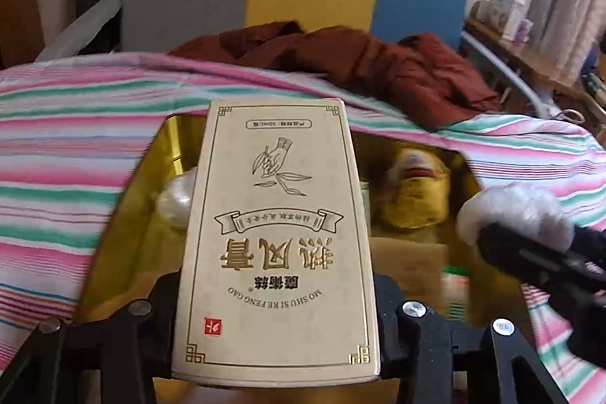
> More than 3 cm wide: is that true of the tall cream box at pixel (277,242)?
Yes.
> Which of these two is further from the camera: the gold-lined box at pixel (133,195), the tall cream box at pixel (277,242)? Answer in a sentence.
Measured from the camera, the farther of the gold-lined box at pixel (133,195) and the tall cream box at pixel (277,242) is the gold-lined box.
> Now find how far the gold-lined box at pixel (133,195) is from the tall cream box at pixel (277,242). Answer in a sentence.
Taking depth into account, the tall cream box at pixel (277,242) and the gold-lined box at pixel (133,195) are 15.0 cm apart.
